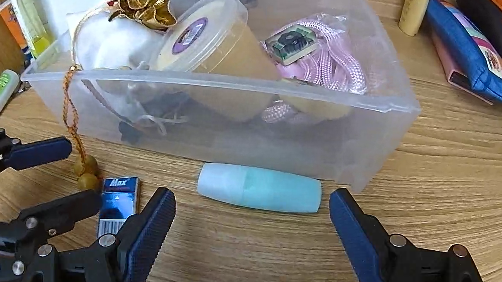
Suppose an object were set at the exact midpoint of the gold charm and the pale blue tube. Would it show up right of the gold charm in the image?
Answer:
Yes
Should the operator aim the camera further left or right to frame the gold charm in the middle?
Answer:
Left
